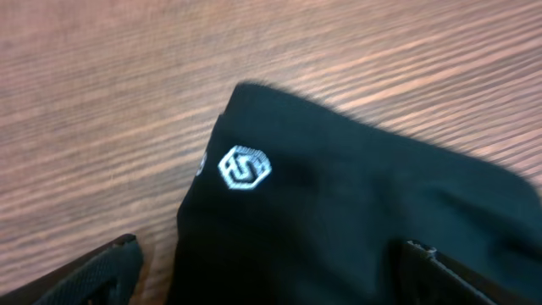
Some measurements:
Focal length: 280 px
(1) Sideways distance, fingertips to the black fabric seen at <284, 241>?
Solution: 6 millimetres right.
